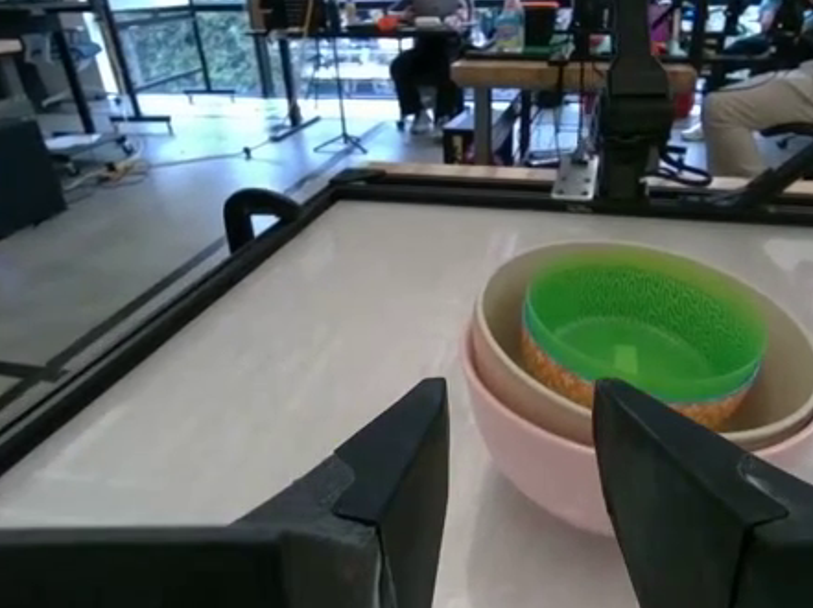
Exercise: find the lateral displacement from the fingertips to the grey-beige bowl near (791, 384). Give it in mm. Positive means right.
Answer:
147
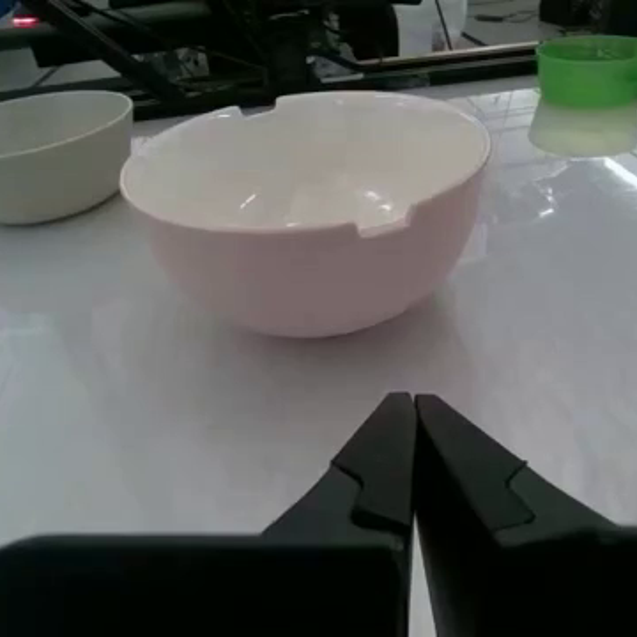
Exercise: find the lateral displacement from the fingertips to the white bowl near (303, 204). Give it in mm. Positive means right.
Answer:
-40
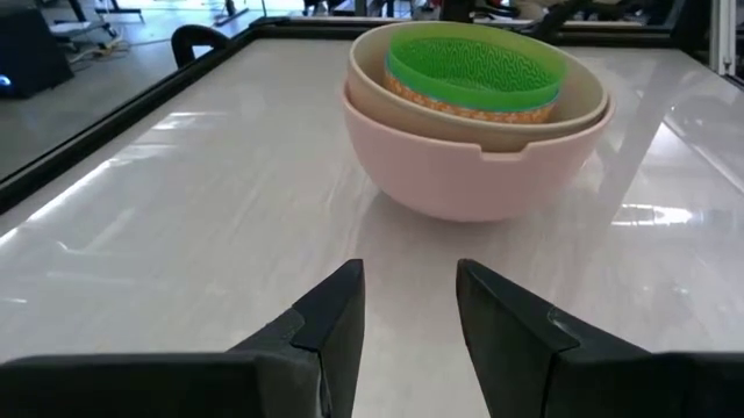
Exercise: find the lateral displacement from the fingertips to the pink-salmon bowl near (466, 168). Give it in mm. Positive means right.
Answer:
38
